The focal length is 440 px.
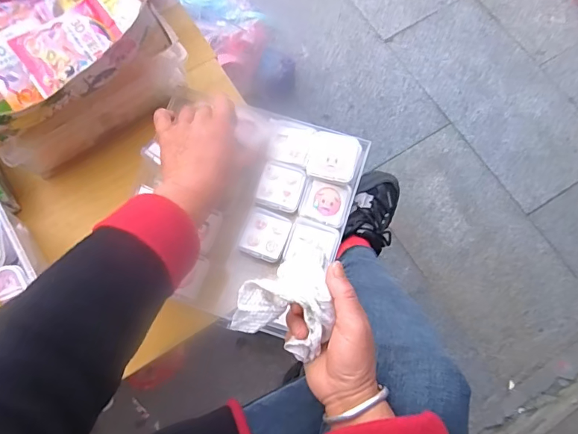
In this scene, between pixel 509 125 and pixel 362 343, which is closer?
pixel 362 343

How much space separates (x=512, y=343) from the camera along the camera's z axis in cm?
94.9

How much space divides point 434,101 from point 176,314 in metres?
0.926

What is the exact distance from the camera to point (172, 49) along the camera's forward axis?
19.95 inches

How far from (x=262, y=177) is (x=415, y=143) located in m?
0.710

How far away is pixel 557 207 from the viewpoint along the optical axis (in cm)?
107.3

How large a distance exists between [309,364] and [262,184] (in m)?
0.213

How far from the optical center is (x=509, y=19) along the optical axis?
1.232 meters

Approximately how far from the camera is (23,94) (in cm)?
43.3

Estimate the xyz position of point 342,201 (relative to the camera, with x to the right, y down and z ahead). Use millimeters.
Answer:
(62, -16, 510)

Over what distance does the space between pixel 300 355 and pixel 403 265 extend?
665 mm

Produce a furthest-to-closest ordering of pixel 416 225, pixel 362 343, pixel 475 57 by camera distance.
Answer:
pixel 475 57, pixel 416 225, pixel 362 343

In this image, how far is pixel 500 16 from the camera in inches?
48.73

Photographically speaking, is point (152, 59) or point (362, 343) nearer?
point (362, 343)

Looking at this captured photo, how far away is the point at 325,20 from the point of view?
1.230 m

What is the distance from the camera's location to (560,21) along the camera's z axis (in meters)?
1.226

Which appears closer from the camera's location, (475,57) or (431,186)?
(431,186)

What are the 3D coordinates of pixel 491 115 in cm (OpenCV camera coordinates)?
(51.2, -25.2, 114.7)

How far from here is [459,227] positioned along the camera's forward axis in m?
1.047

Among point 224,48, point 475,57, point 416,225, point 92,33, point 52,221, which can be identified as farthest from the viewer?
point 475,57

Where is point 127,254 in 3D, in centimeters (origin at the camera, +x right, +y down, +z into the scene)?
(-12.8, 3.1, 34.1)

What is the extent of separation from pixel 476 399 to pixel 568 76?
2.799 feet

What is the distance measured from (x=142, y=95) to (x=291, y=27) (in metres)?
0.804
